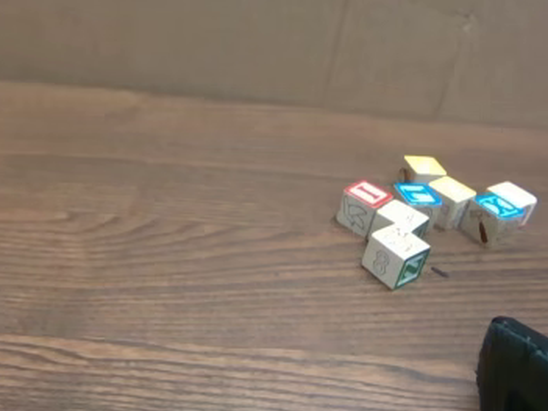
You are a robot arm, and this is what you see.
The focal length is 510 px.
Query: Quick one: is the pale whitish block at (397, 252) under 60 millimetres wide? Yes or no?
Result: yes
Query: Work out how far the pale whitish block at (397, 252) is from the camera's viewpoint. In millimeters, please.
Result: about 349 millimetres
